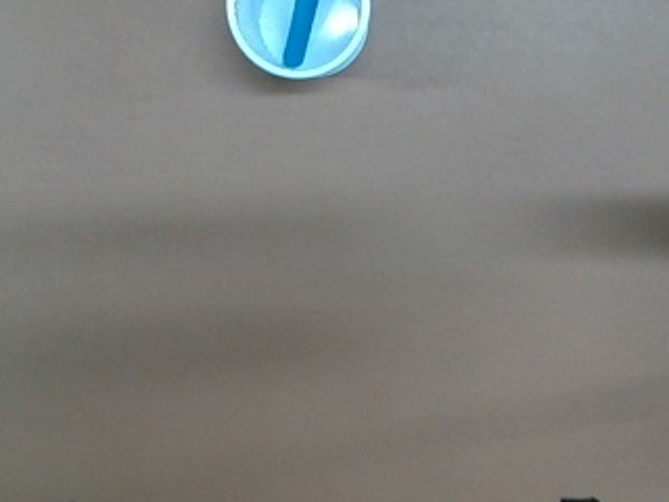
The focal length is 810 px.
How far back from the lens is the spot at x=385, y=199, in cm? 62.3 centimeters.
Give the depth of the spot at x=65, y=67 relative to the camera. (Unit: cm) 61.7 centimeters.
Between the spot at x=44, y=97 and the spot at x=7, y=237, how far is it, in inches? 4.5 inches.
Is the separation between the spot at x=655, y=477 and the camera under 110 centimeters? Yep.
